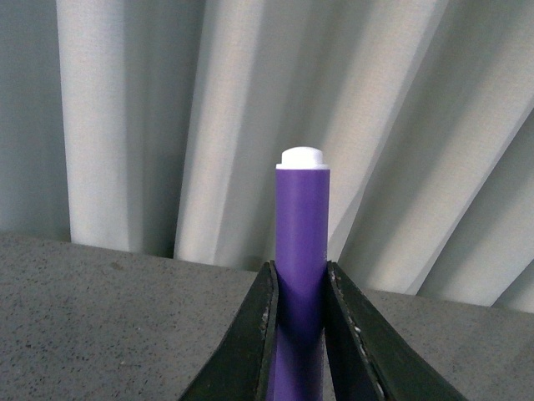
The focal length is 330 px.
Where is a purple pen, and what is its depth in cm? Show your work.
Location: (303, 177)
Edges: (278, 273), (323, 274)
Size in pixels = sqrt((323 - 278)^2 + (274 - 273)^2) = 45 px
True size: about 1.2 cm
Depth = focal length * true size / size in pixels = 330 * 1.2 / 45 = 8.8 cm
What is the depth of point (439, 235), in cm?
38.8
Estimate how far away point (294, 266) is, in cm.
8.8
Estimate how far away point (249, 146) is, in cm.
33.0
